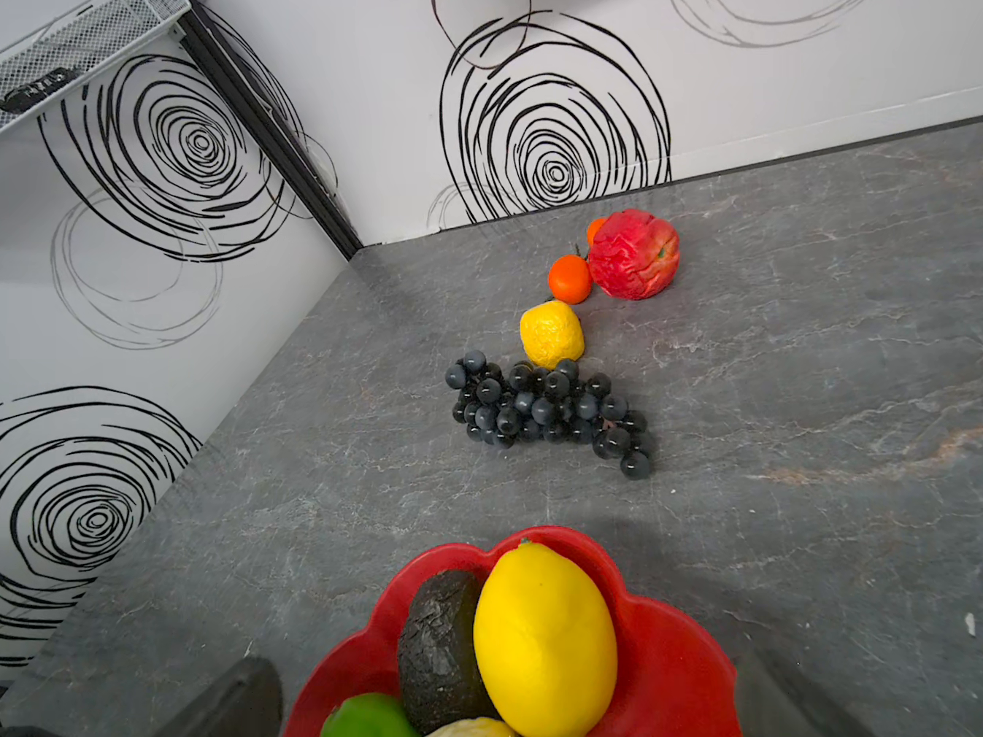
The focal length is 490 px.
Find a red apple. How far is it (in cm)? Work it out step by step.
Pixel: (636, 240)
Endpoints: (594, 238), (674, 274)
Size in pixels = √((674 - 594)² + (274 - 238)²) = 88 px
Actual size ≈ 7.3 cm
Distance from the camera = focal length · actual size / size in pixels = 490 · 7.3 / 88 = 40.6 cm
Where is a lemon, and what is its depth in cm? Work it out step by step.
Pixel: (544, 629)
Endpoints: (477, 604), (613, 690)
Size in pixels = √((613 - 477)² + (690 - 604)²) = 161 px
Actual size ≈ 7.3 cm
Distance from the camera = focal length · actual size / size in pixels = 490 · 7.3 / 161 = 22.2 cm
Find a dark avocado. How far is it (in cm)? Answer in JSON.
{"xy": [442, 684], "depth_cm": 24.9}
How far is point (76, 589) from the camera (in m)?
0.620
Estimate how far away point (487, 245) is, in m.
0.646
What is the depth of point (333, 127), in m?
0.758
